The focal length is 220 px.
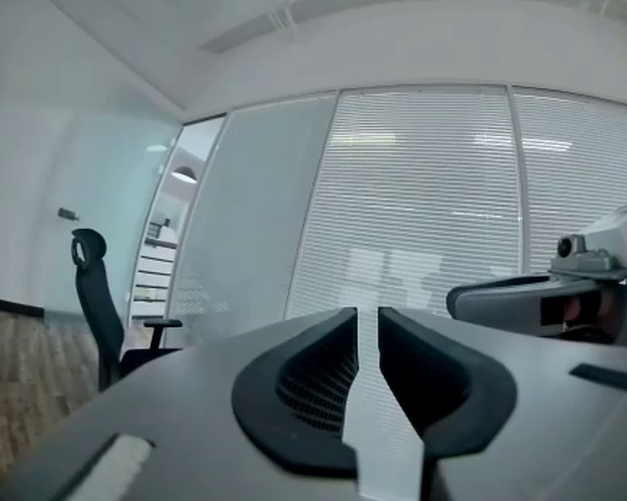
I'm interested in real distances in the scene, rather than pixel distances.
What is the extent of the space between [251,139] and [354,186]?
95.8 centimetres

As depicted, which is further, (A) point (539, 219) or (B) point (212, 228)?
(B) point (212, 228)

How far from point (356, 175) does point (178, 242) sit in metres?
1.52

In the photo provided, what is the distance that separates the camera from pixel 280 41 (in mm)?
1596

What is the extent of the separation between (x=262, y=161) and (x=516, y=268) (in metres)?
1.56

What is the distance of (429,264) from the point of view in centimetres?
86.6

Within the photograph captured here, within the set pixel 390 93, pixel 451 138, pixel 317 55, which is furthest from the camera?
pixel 317 55

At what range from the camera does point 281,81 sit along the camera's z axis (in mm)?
1457

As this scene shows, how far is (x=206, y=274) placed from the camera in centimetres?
152.3

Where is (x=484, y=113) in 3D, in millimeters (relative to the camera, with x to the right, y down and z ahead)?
(871, -692, 761)

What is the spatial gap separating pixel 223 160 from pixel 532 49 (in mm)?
2408

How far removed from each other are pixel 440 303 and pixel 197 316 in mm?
1524

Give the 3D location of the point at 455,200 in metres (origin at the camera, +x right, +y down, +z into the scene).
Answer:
(0.633, -0.208, 0.828)

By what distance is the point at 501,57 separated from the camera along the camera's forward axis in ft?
2.23

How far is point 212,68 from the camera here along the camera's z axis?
2102 mm

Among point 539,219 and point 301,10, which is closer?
point 539,219

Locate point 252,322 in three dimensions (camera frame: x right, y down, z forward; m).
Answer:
(-0.350, 0.411, 1.280)

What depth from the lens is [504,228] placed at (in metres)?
0.71

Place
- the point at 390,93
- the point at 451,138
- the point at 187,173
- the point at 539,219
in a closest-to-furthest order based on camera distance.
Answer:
the point at 539,219
the point at 451,138
the point at 390,93
the point at 187,173

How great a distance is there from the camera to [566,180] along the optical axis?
0.55m

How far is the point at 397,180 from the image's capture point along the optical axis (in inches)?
38.12

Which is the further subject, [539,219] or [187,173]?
[187,173]

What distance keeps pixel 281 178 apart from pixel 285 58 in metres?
1.24
